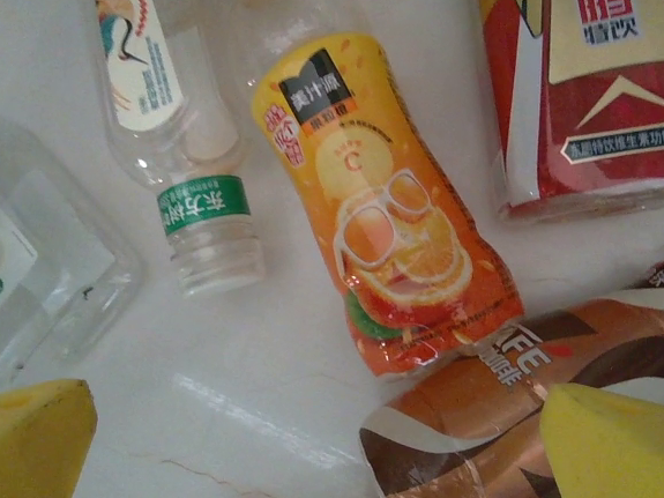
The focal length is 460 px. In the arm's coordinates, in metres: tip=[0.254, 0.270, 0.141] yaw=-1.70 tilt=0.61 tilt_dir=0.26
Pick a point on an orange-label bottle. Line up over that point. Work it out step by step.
Orange-label bottle: at (382, 230)
Where the gripper would land: (367, 352)
Gap right in the image ~ 0.007 m
Gap up in the image ~ 0.043 m
Image right, in the arm's axes = (cos(yaw), sin(yaw)) = (cos(-1.70), sin(-1.70)) = (-0.129, -0.992)
Image up, in the arm's axes = (-sin(yaw), cos(yaw)) = (0.992, -0.129)
Move = gap right * image right + gap up * image up = 0.007 * (-0.129, -0.992) + 0.043 * (0.992, -0.129) = (0.042, -0.012) m
Target = tip + move = (0.254, 0.270) + (0.042, -0.012) = (0.296, 0.258) m
Length of the move = sqrt(0.042**2 + (-0.012)**2) = 0.044 m
Lined up before the move (within 0.02 m)? 0.044 >= 0.02, so no
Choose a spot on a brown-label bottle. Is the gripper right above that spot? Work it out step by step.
Brown-label bottle: at (486, 415)
Where the gripper would land: (367, 352)
Gap right in the image ~ 0.041 m
Gap up in the image ~ -0.018 m
Image right, in the arm's axes = (cos(yaw), sin(yaw)) = (cos(-1.70), sin(-1.70)) = (-0.129, -0.992)
Image up, in the arm's axes = (-sin(yaw), cos(yaw)) = (0.992, -0.129)
Move = gap right * image right + gap up * image up = 0.041 * (-0.129, -0.992) + (-0.018) * (0.992, -0.129) = (-0.023, -0.038) m
Target = tip + move = (0.254, 0.270) + (-0.023, -0.038) = (0.231, 0.232) m
Length of the move = sqrt((-0.023)**2 + (-0.038)**2) = 0.044 m
Lined up (within 0.02 m)? 0.044 >= 0.02, so no
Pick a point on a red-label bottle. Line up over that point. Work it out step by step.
Red-label bottle: at (579, 68)
Where the gripper would land: (367, 352)
Gap right in the image ~ 0.069 m
Gap up in the image ~ 0.092 m
Image right, in the arm's axes = (cos(yaw), sin(yaw)) = (cos(-1.70), sin(-1.70)) = (-0.129, -0.992)
Image up, in the arm's axes = (-sin(yaw), cos(yaw)) = (0.992, -0.129)
Move = gap right * image right + gap up * image up = 0.069 * (-0.129, -0.992) + 0.092 * (0.992, -0.129) = (0.082, -0.080) m
Target = tip + move = (0.254, 0.270) + (0.082, -0.080) = (0.336, 0.190) m
Length of the move = sqrt(0.082**2 + (-0.080)**2) = 0.115 m
Lined up before the move (within 0.02 m)? 0.115 >= 0.02, so no
